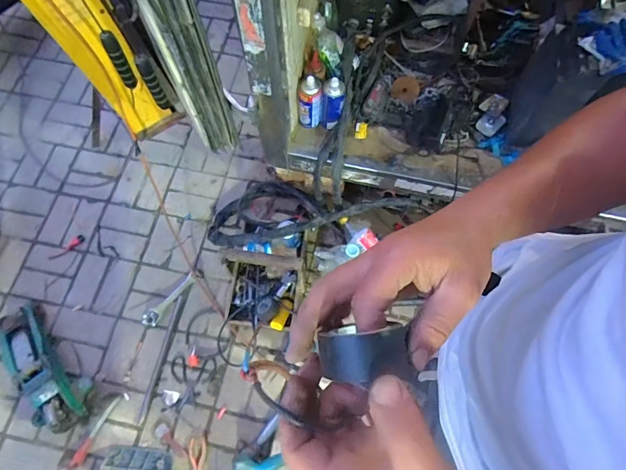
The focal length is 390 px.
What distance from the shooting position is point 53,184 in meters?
1.413

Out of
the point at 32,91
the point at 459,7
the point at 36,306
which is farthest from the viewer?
the point at 32,91

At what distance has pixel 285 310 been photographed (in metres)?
1.175

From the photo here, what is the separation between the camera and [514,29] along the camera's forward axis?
3.893 feet

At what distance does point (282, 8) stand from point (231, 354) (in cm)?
95.5

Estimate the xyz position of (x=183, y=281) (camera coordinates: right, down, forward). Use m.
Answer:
(-0.433, 0.157, 1.295)

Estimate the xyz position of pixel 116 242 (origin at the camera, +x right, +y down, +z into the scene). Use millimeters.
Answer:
(-686, 27, 1346)

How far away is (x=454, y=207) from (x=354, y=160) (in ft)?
2.938

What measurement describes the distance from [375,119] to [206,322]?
0.828m

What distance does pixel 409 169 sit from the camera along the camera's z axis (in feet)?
3.720

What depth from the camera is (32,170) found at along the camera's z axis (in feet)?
4.688

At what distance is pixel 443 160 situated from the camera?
1145 millimetres

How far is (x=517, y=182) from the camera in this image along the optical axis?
0.293 meters

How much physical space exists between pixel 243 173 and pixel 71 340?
0.792m

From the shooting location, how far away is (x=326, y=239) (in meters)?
1.348

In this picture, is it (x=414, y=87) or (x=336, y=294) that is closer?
(x=336, y=294)

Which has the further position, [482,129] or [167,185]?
[167,185]

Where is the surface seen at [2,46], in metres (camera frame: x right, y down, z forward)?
(-1.246, -0.756, 1.550)

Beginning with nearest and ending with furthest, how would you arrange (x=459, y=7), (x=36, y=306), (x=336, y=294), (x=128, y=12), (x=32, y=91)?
(x=336, y=294) → (x=128, y=12) → (x=459, y=7) → (x=36, y=306) → (x=32, y=91)

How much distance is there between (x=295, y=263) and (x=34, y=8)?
0.777 metres

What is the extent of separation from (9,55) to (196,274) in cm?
123.2

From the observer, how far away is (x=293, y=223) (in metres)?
1.185

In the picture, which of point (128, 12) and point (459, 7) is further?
point (459, 7)
